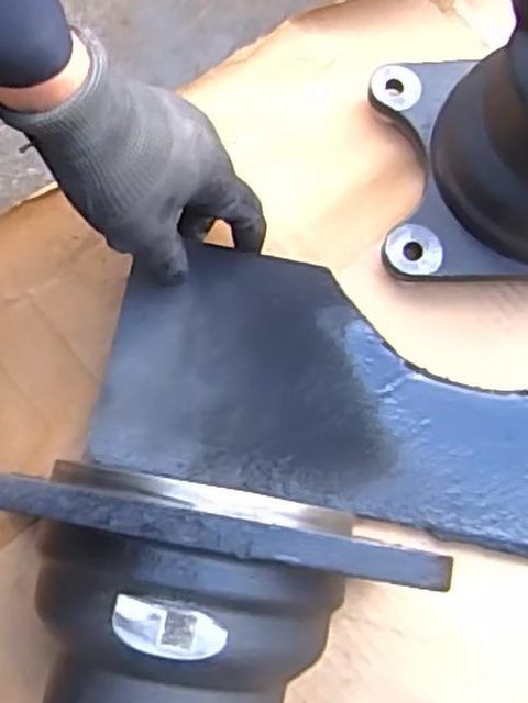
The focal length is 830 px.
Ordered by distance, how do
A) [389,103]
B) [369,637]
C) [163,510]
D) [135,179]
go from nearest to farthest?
[163,510] < [135,179] < [369,637] < [389,103]

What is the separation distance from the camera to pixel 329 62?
1.801 feet

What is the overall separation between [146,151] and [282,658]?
0.763 feet

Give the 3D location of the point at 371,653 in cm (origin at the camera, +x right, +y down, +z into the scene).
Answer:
(5.9, 16.2, 47.0)

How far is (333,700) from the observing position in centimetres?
46.4

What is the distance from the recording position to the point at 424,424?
0.49 metres

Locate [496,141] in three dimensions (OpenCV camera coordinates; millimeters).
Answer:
(132, -120, 458)

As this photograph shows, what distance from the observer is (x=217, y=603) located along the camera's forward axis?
33.6 centimetres

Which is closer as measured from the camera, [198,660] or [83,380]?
[198,660]

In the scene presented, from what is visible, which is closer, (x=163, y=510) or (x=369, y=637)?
(x=163, y=510)

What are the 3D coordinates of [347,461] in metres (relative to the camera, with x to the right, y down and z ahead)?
(0.048, 0.062, 0.485)

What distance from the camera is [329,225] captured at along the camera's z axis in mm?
530

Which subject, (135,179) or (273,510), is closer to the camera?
(273,510)

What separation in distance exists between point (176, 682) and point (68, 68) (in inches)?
10.10

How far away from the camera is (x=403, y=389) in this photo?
49.7cm

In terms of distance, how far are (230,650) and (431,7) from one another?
0.45 m

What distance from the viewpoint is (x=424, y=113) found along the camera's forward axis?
52.5cm

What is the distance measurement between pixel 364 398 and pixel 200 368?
0.322 feet

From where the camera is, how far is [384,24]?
0.57 metres

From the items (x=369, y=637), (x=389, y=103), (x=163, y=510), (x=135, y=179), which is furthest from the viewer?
(x=389, y=103)

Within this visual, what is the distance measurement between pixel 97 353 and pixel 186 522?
195 millimetres

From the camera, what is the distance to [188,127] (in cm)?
41.6

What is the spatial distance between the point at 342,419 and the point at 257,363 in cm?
5.9
